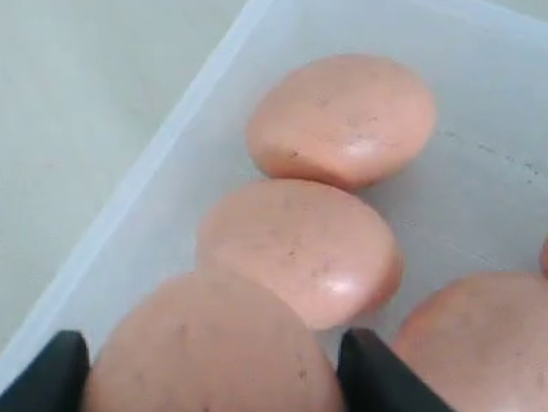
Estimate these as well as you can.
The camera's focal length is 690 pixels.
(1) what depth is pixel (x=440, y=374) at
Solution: Approx. 17 cm
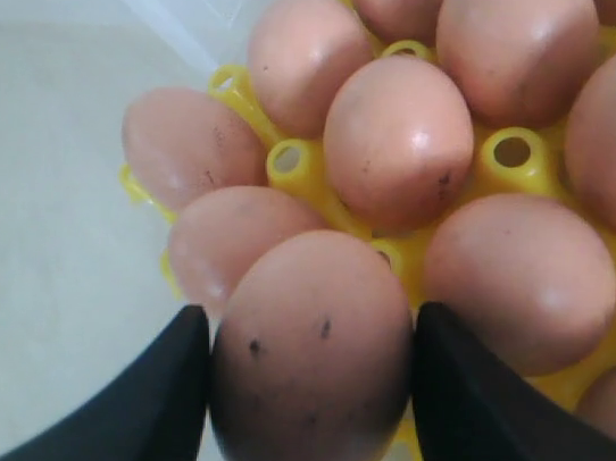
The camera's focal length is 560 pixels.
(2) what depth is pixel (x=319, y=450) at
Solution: Approx. 10 cm
